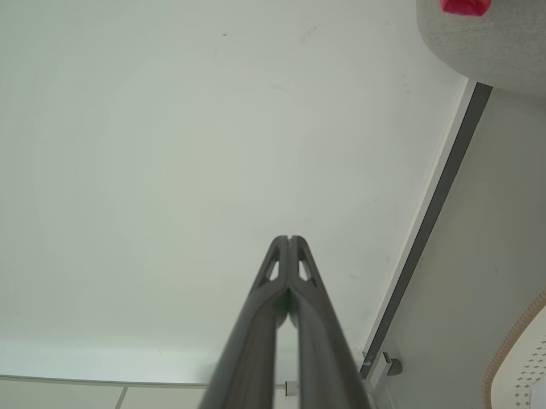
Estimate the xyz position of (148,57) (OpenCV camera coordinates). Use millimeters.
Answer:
(-242, -287, 577)

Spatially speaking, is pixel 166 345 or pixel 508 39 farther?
pixel 166 345

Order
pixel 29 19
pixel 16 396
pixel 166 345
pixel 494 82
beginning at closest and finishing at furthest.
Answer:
pixel 494 82
pixel 29 19
pixel 16 396
pixel 166 345

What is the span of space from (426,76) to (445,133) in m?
0.143

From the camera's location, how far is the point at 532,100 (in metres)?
0.488

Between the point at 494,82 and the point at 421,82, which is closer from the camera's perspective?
the point at 494,82

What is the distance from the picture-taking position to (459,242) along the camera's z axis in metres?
0.657

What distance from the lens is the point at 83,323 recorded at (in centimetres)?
93.2

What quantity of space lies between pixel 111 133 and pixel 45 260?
451 mm

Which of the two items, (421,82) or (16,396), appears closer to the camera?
(421,82)

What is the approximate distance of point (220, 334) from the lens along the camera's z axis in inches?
38.48

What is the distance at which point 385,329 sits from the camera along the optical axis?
0.957 meters

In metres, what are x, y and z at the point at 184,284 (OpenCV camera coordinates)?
(-0.273, 0.248, 0.861)

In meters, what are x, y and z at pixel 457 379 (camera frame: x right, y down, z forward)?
(0.453, 0.431, 0.608)

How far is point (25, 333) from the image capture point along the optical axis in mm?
939

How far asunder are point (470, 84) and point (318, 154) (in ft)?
1.170

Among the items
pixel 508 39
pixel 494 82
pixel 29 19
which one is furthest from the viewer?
pixel 29 19

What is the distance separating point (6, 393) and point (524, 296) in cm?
128.5

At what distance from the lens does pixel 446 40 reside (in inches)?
11.61

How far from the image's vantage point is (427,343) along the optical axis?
2.398 feet

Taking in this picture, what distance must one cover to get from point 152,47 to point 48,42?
197mm

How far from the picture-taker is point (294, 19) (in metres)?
0.544

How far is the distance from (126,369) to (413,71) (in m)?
1.304
